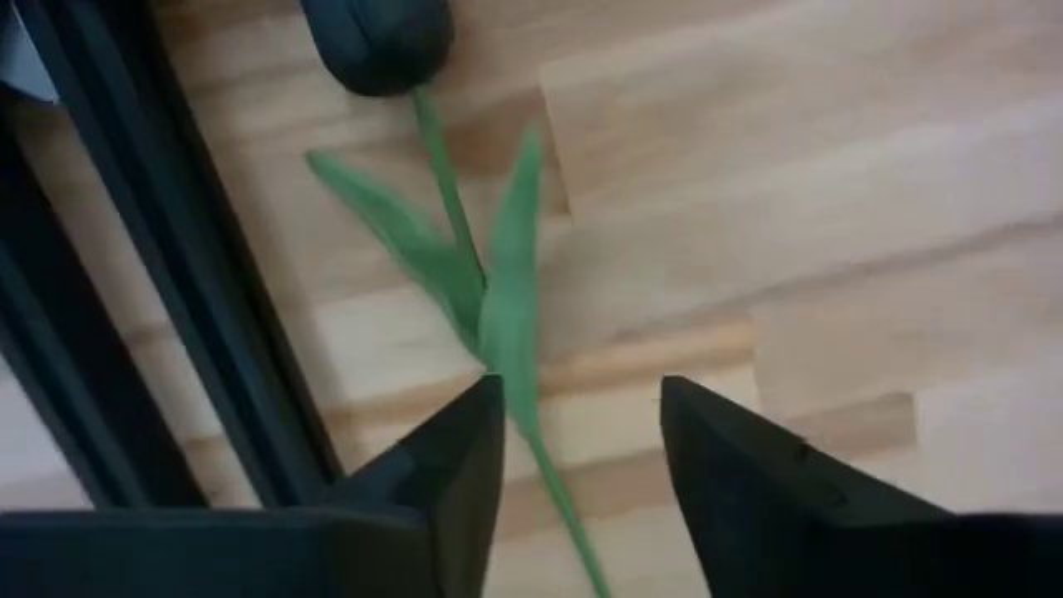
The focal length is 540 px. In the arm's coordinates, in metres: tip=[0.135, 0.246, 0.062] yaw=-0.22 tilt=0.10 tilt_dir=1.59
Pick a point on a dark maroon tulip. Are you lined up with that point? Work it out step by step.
Dark maroon tulip: pixel (386, 39)
Going straight down, the gripper lands at: (573, 308)
Gap right in the picture ≈ -0.048 m
Gap up in the picture ≈ 0.077 m
Picture right, in the arm's axes = (cos(yaw), sin(yaw)) = (cos(-0.22), sin(-0.22)) = (0.976, -0.218)
Picture up, in the arm's axes = (-sin(yaw), cos(yaw)) = (0.218, 0.976)
Move = gap right × picture right + gap up × picture up = -0.048 × (0.976, -0.218) + 0.077 × (0.218, 0.976) = (-0.030, 0.086) m
Target = tip + move = (0.135, 0.246) + (-0.030, 0.086) = (0.105, 0.332) m
Length of the move = √((-0.030)² + 0.086²) = 0.091 m
Lined up (within 0.02 m)? 0.091 ≥ 0.02, so no
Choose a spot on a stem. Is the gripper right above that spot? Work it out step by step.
Stem: pixel (548, 482)
Going straight down, the gripper lands at: (573, 308)
Gap right in the picture ≈ -0.008 m
Gap up in the picture ≈ -0.066 m
Picture right, in the arm's axes = (cos(yaw), sin(yaw)) = (cos(-0.22), sin(-0.22)) = (0.976, -0.218)
Picture up, in the arm's axes = (-sin(yaw), cos(yaw)) = (0.218, 0.976)
Move = gap right × picture right + gap up × picture up = -0.008 × (0.976, -0.218) + (-0.066) × (0.218, 0.976) = (-0.022, -0.063) m
Target = tip + move = (0.135, 0.246) + (-0.022, -0.063) = (0.113, 0.183) m
Length of the move = √((-0.022)² + (-0.063)²) = 0.067 m
Lined up (within 0.02 m)? 0.067 ≥ 0.02, so no
